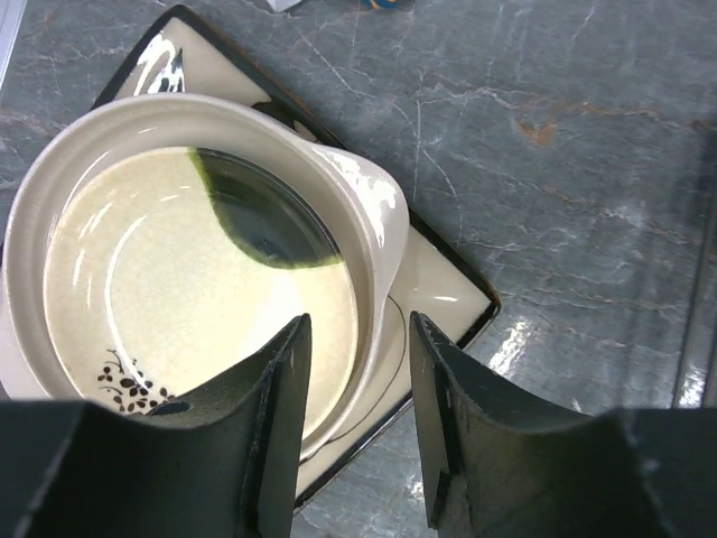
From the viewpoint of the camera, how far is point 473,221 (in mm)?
216

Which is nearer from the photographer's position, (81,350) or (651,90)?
(651,90)

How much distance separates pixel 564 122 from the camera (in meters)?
0.20

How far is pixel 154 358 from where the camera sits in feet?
0.72

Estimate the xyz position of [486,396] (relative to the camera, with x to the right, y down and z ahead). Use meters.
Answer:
(0.022, 0.023, 0.081)

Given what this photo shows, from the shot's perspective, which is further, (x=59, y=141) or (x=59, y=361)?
(x=59, y=361)

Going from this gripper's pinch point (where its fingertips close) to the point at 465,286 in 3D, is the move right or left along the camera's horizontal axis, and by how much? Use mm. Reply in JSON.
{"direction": "right", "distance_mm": 48}

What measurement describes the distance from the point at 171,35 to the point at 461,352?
198 millimetres

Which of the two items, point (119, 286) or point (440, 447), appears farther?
point (119, 286)

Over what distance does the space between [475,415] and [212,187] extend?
160 mm

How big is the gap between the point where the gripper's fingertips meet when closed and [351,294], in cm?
3.9

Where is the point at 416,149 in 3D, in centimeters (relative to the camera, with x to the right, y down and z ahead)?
(2.5, -5.9, 21.4)

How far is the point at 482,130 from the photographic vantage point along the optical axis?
0.21 meters

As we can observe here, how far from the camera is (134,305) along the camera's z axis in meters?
0.21

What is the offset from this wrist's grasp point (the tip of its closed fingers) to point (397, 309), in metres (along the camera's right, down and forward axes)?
(0.017, 0.001, 0.065)

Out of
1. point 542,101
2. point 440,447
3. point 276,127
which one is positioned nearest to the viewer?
point 440,447

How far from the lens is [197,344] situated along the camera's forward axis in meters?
0.22

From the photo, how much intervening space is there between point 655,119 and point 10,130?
33.2cm

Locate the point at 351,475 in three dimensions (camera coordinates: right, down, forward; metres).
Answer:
(-0.008, 0.117, 0.248)

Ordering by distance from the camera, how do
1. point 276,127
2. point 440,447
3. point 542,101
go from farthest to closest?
point 542,101, point 276,127, point 440,447

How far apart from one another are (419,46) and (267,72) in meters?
0.08

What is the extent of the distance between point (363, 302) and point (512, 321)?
0.08 meters

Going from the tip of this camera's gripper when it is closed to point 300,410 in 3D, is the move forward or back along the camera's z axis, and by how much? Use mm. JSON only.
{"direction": "back", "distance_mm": 28}

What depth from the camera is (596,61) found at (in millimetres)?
197

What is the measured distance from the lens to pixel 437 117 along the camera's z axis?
210 millimetres

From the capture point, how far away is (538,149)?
0.21 meters

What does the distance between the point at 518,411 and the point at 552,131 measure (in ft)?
0.56
